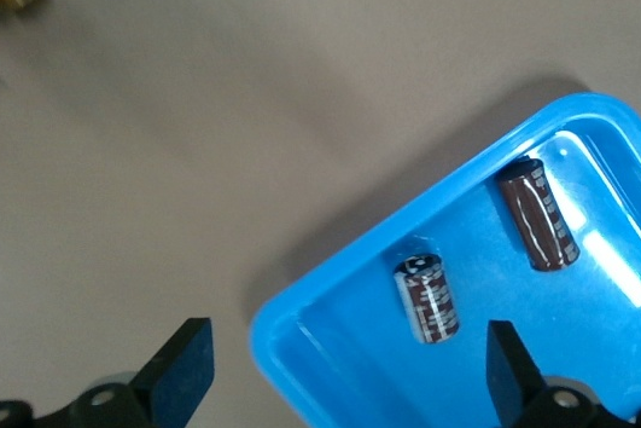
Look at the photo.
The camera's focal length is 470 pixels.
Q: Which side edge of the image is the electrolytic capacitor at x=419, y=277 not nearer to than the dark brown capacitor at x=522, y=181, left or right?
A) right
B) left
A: A)
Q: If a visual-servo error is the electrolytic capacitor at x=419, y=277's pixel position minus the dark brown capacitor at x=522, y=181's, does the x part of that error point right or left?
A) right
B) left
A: B)
